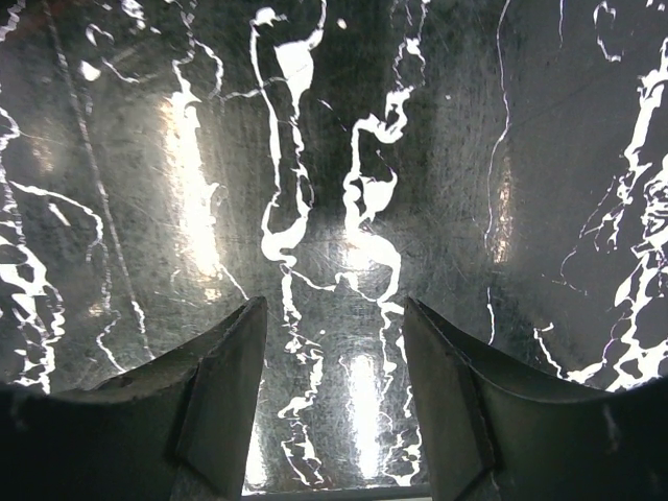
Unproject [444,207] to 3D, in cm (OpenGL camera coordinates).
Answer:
(4.8, 2.1, -18.4)

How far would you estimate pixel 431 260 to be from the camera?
19.5 centimetres

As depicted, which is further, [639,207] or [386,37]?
[639,207]

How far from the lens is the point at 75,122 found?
0.164 m

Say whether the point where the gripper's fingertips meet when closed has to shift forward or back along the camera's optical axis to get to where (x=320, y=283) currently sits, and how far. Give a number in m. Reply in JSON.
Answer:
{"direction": "forward", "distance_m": 0.050}

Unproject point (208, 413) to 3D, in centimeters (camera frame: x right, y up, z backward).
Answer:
(-2.6, -3.2, -8.3)

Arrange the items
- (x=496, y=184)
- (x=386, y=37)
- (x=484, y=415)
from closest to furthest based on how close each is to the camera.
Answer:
(x=484, y=415)
(x=386, y=37)
(x=496, y=184)

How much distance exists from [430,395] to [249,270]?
114mm

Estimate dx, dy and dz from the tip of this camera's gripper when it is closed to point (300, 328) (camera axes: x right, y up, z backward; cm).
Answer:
(-1.8, -1.8, -6.1)

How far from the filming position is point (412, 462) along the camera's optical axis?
25.8 centimetres

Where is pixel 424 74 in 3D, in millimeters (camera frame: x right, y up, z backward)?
(34, 71, -160)

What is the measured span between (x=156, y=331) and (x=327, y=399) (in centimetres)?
10.0

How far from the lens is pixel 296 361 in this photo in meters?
0.220

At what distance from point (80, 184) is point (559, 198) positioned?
21.2 cm

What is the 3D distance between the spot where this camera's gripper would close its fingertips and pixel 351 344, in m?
0.073

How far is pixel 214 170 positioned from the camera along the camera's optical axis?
0.174 m

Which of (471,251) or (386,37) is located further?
(471,251)

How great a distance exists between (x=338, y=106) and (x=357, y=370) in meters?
0.136

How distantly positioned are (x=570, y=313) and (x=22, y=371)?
0.961 feet

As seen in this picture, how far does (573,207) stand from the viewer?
0.185m

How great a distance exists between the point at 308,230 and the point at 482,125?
8.7cm

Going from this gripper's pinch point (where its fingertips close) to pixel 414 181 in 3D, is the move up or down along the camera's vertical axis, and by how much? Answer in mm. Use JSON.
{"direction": "up", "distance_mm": 52}

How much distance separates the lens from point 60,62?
0.508ft

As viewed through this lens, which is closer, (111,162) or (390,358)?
(111,162)

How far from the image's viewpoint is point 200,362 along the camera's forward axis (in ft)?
0.287

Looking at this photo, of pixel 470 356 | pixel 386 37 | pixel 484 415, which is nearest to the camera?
pixel 484 415

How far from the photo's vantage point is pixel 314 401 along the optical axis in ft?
0.763
